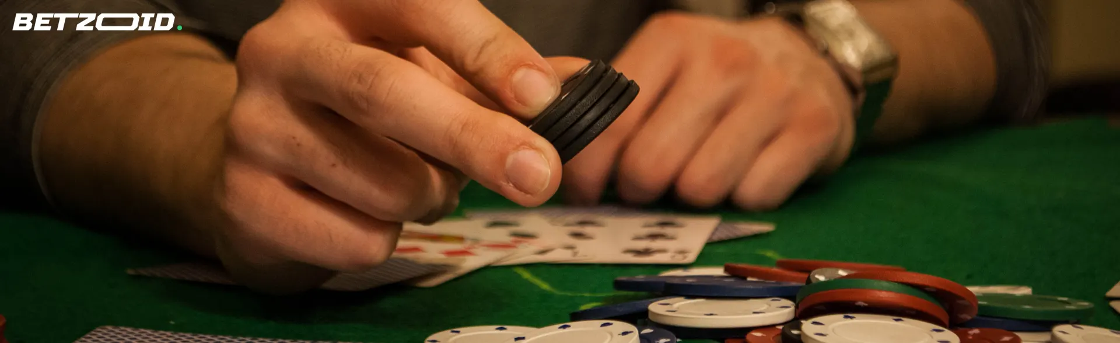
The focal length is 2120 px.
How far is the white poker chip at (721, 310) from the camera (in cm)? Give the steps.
Edge pixels: (648, 312), (794, 312)
Actual size ≈ 3.7 cm
Size in the image = 794 - 648 = 146 px
Depth = focal length · actual size / size in the image = 2120 · 3.7 / 146 = 53.7 cm
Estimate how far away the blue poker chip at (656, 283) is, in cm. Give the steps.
Edge pixels: (616, 278), (690, 278)
Actual size ≈ 2.0 cm
Size in the image = 690 - 616 = 74 px
Depth = focal length · actual size / size in the image = 2120 · 2.0 / 74 = 57.3 cm
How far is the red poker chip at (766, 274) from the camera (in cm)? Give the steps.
Edge pixels: (723, 268), (807, 278)
Actual size ≈ 2.3 cm
Size in the image = √((807 - 723)² + (278 - 268)²) = 85 px
Depth = focal length · actual size / size in the image = 2120 · 2.3 / 85 = 57.4 cm
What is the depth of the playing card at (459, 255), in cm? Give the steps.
Edge pixels: (398, 242), (511, 253)
Actual size ≈ 3.3 cm
Size in the image = √((511 - 398)² + (253 - 242)²) = 114 px
Depth = focal length · actual size / size in the image = 2120 · 3.3 / 114 = 61.4 cm
